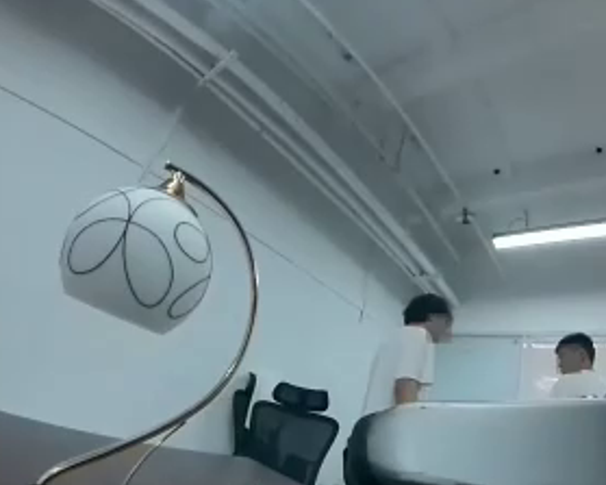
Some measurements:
what depth is the shade @ 137,259 at
Answer in metres. Around 0.20 meters
Length of the straight line joining the shade @ 137,259 and the surface at 64,307 in metres? Around 1.70 meters
farther from camera: the surface at 142,212 or the surface at 357,220? The surface at 357,220
